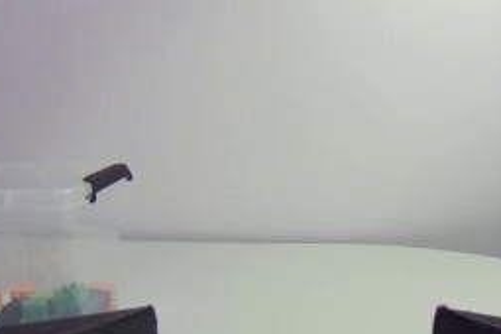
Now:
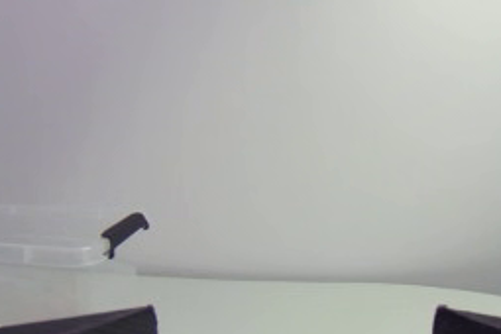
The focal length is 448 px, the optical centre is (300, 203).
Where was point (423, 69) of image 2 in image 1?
[409, 32]
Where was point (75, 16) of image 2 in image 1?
out of view
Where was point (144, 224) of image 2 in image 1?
[127, 175]
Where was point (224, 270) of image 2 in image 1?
[210, 234]
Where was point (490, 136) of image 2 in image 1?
[476, 99]
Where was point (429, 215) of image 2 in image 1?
[416, 177]
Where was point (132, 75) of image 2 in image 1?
[118, 39]
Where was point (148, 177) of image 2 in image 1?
[133, 141]
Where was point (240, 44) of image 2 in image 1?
[226, 7]
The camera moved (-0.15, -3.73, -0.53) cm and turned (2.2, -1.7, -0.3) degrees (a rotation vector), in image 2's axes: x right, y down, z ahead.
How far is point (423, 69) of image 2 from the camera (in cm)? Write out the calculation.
Match in image 1: (409, 32)
Lens distortion: too large to triangulate
Depth by eye ≈ 76.0 cm
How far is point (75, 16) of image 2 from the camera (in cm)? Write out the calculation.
Match in image 1: out of view, so can't triangulate
Depth by eye ≈ 71.6 cm
